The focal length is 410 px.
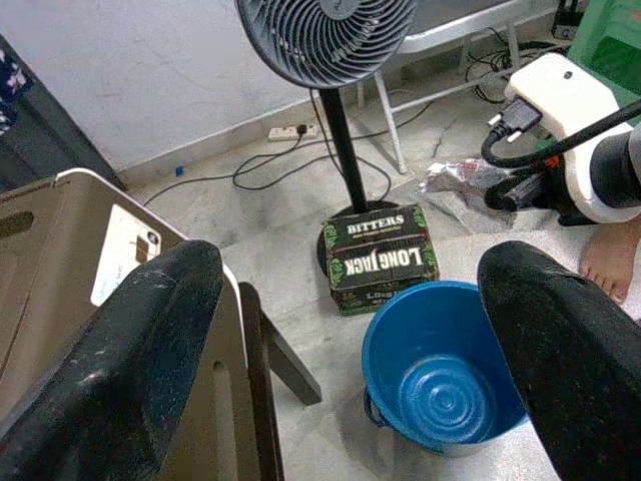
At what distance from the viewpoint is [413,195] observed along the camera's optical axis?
1114 mm

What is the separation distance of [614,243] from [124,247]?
941 millimetres

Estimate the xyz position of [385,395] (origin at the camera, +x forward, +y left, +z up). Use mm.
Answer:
(703, -105, -267)

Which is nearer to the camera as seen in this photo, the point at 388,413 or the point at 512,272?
the point at 512,272

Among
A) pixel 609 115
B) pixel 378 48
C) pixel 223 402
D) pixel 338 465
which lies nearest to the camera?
pixel 609 115

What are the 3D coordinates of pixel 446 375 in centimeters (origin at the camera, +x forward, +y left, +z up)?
(83.1, -24.9, -27.6)

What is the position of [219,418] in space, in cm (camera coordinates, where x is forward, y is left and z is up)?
(32.1, 8.2, -14.0)

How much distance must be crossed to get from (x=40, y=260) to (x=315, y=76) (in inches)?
17.42

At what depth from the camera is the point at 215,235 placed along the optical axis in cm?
118.3

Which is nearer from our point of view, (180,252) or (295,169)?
(180,252)

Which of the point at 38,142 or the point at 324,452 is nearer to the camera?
the point at 324,452

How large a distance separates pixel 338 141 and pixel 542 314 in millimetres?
788

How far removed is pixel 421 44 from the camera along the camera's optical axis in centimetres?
94.2

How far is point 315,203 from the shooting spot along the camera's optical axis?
1183mm

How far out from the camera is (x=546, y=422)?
0.075 m

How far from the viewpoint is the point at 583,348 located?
6.4 cm

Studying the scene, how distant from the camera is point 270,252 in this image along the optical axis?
110.9 cm

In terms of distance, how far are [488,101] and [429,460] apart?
3.432 feet

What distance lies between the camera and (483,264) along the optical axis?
104 mm

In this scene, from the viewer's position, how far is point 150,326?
0.063 metres

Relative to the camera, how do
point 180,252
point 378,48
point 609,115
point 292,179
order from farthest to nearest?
point 292,179 → point 378,48 → point 609,115 → point 180,252

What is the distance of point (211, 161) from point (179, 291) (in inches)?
54.92

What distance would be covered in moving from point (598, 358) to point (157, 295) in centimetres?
7.0
